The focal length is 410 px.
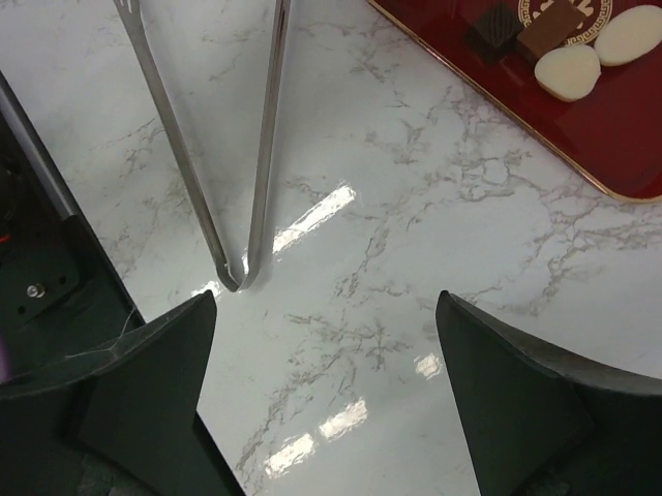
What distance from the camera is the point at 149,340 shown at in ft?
0.329

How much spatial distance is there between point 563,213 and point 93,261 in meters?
0.327

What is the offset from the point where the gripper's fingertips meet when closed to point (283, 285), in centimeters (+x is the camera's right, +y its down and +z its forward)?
(-2.9, 0.4, 12.8)

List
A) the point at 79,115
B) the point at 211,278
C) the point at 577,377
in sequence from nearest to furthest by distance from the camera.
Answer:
the point at 577,377 < the point at 211,278 < the point at 79,115

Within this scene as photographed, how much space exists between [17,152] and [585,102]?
40.5cm

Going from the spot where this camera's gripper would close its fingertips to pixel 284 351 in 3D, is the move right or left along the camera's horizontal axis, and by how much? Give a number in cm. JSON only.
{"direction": "left", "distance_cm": 2.8}

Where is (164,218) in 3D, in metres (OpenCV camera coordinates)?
(-0.120, -0.022, 0.294)

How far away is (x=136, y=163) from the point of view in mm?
300

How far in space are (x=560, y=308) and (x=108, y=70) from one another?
0.363m

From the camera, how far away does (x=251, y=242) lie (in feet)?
0.926

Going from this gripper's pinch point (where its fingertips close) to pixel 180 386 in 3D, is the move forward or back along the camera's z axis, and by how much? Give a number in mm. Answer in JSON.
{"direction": "back", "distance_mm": 33}

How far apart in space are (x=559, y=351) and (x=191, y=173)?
0.263 m

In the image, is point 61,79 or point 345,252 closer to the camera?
point 345,252

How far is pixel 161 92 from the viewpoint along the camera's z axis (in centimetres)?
29.9

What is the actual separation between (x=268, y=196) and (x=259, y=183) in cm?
1.2

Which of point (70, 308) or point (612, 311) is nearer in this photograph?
point (612, 311)

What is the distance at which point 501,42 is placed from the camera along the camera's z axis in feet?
0.801

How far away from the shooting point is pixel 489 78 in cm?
26.0

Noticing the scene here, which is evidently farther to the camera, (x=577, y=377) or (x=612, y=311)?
(x=612, y=311)

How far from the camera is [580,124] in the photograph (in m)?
0.250

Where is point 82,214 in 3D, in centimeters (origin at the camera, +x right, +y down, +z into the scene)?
(-18.8, -2.6, 30.6)

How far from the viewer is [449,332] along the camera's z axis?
136 millimetres

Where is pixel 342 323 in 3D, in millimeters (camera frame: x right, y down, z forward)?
(9, 50, 269)

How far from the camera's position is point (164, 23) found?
30.2cm

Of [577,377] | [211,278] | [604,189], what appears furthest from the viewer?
[211,278]

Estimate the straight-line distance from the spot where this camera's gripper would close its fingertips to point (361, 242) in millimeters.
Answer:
126

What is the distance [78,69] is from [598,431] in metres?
0.383
